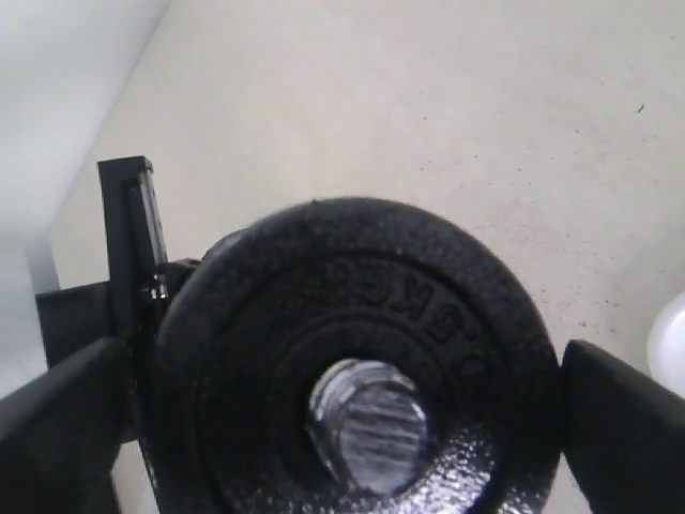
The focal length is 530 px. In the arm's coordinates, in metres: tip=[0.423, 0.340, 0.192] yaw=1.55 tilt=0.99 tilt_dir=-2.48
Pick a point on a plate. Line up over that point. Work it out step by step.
Plate: pixel (354, 288)
Spot straight below the gripper: (338, 374)
Gap right in the image ≈ 0.017 m
Gap up in the image ≈ 0.015 m
Image right, in the arm's axes = (cos(yaw), sin(yaw)) = (cos(1.55), sin(1.55)) = (0.021, 1.000)
Image up, in the arm's axes = (-sin(yaw), cos(yaw)) = (-1.000, 0.021)
Move = gap right × image right + gap up × image up = 0.017 × (0.021, 1.000) + 0.015 × (-1.000, 0.021) = (-0.015, 0.017) m
New position = tip + move = (0.423, 0.340) + (-0.015, 0.017) = (0.408, 0.357) m
Length of the move = √((-0.015)² + 0.017²) = 0.023 m
Lined up before the move (within 0.02 m)? 0.023 ≥ 0.02, so no
